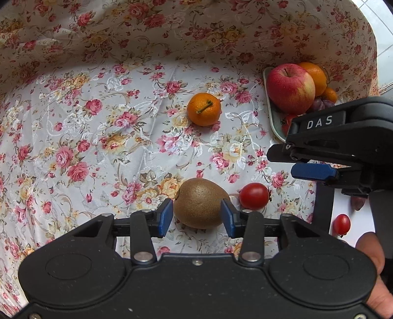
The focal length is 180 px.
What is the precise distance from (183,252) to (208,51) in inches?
11.14

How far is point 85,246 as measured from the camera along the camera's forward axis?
58mm

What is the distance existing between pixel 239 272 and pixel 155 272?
28mm

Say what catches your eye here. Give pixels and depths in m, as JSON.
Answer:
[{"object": "floral cloth", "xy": [98, 137], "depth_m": 0.200}, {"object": "mandarin", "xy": [203, 109], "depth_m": 0.205}, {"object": "cherry tomato", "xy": [254, 195], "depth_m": 0.198}, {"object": "kiwi", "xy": [201, 203], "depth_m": 0.167}]

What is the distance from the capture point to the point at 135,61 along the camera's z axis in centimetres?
23.8

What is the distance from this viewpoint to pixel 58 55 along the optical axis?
0.197 metres

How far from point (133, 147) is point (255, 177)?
0.158 meters

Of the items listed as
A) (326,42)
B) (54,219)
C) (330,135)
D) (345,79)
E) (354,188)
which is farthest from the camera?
(345,79)

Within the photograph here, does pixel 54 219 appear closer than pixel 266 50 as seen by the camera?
Yes

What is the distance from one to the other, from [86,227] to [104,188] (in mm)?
121

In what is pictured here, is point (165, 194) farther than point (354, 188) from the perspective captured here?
Yes

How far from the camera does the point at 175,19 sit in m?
0.195

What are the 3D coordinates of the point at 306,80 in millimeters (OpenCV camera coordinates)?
(148, -107, 201)

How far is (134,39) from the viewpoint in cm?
22.2

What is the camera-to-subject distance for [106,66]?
22.6cm

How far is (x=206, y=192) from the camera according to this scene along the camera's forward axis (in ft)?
0.562

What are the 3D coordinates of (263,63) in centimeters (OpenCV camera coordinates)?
(11.3, -16.8, 27.5)

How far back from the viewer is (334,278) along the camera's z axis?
0.129ft
